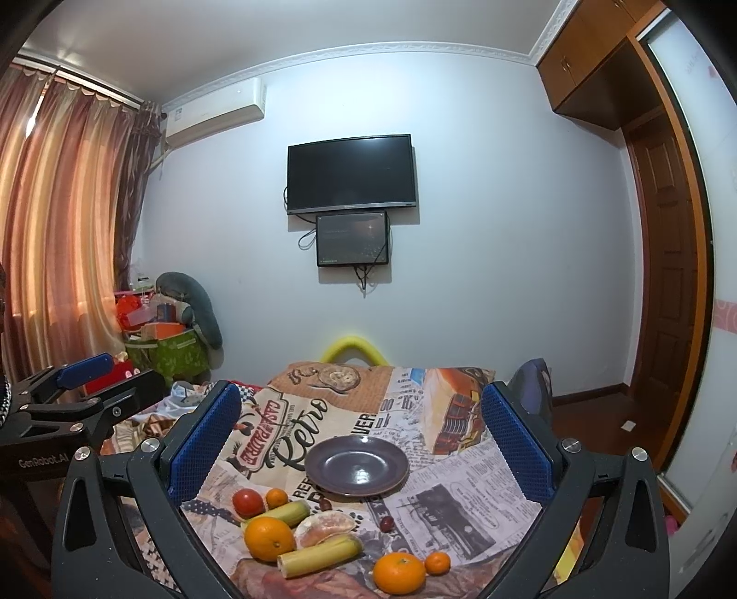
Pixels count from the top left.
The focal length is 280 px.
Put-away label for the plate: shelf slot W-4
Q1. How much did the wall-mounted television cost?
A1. Can't tell from the photo

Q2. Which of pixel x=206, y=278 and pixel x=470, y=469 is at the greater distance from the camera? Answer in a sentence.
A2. Pixel x=206, y=278 is further away.

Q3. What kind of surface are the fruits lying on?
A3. They are lying on a cloth printed with newspaper-style text and pictures.

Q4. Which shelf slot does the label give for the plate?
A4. Slot W-4

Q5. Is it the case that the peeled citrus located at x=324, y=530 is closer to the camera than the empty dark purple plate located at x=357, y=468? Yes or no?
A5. Yes.

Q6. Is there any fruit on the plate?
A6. No, it's empty

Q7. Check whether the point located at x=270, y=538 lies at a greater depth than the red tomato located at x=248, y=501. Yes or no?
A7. No.

